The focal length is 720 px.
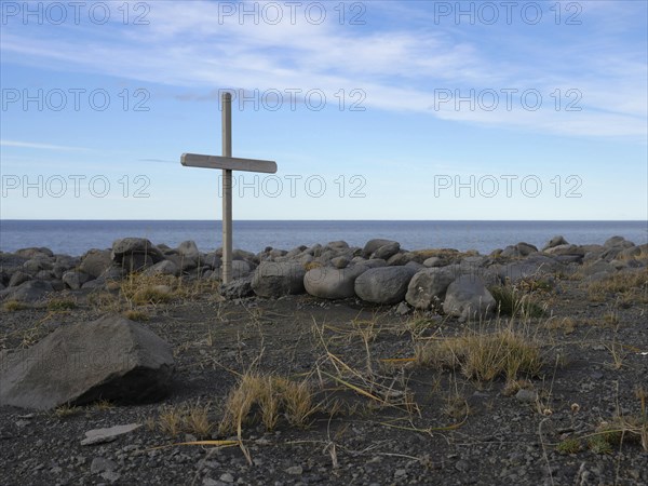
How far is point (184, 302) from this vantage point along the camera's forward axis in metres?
9.59

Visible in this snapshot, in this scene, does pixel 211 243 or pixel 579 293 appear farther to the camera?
pixel 211 243

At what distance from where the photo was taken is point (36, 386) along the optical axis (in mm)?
5051

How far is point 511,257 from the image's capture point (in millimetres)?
17781

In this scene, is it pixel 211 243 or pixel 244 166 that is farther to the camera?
pixel 211 243

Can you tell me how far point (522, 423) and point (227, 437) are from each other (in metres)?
1.79

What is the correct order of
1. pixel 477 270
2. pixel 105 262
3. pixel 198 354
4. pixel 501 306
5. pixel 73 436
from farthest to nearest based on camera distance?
pixel 105 262, pixel 477 270, pixel 501 306, pixel 198 354, pixel 73 436

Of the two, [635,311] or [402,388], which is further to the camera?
[635,311]

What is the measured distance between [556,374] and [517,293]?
11.3 ft

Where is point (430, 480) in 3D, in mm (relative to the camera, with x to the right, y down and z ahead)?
(552, 1231, 3748)

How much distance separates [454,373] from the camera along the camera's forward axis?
5395mm

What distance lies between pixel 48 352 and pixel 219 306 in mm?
3933

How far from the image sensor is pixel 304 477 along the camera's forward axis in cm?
378

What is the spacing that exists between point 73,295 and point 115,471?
27.2 ft

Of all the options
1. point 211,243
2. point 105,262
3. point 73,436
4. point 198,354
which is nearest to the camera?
point 73,436

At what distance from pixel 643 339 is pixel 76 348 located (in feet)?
16.2

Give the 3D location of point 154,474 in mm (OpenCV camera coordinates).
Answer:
(-898, 1231, 3838)

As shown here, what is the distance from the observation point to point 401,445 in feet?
13.6

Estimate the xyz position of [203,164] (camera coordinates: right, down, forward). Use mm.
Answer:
(-1670, -1086, 10016)

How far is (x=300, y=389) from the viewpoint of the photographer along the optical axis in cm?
458

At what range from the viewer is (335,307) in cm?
888

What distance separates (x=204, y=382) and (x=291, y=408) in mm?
1242

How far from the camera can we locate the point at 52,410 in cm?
482
